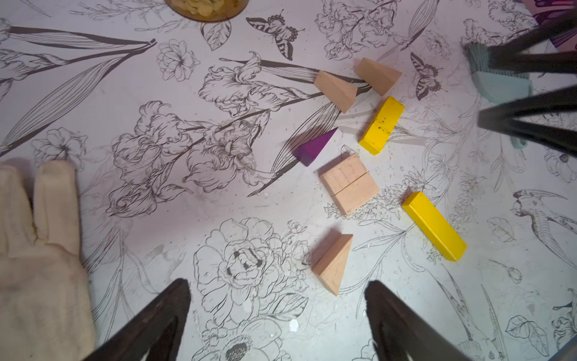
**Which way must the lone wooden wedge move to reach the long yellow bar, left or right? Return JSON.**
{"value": "right"}

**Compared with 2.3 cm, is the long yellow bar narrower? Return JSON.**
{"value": false}

